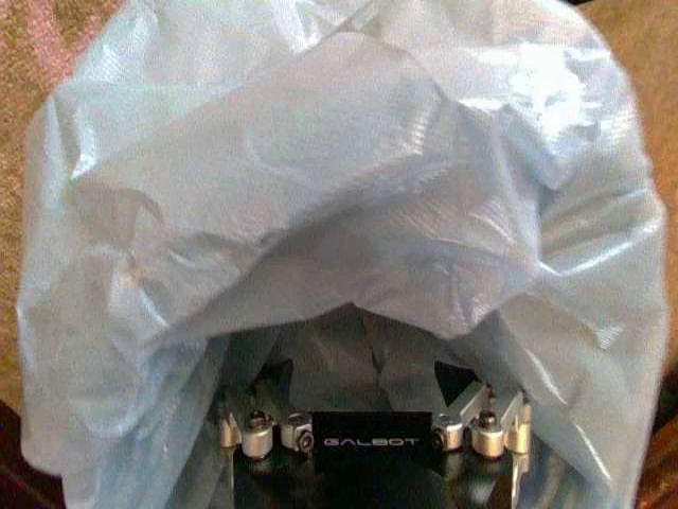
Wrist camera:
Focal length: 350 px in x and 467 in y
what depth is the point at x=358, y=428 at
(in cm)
around 11.3 centimeters

